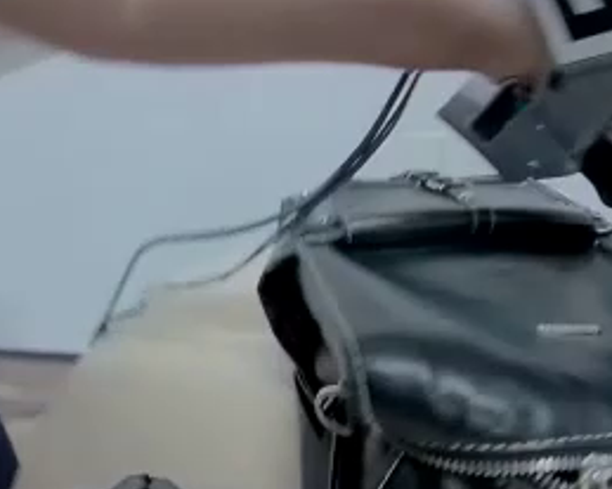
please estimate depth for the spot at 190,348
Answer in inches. Estimated at 12.6 in.
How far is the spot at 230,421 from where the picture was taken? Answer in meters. It's 0.240 m away.
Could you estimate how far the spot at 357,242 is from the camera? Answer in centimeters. The camera is 24.8 cm from the spot at 357,242.
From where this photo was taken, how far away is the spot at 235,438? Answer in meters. 0.224 m or so.
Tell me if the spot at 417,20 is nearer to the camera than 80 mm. nope
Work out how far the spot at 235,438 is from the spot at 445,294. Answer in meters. Roughly 0.161 m in a straight line.
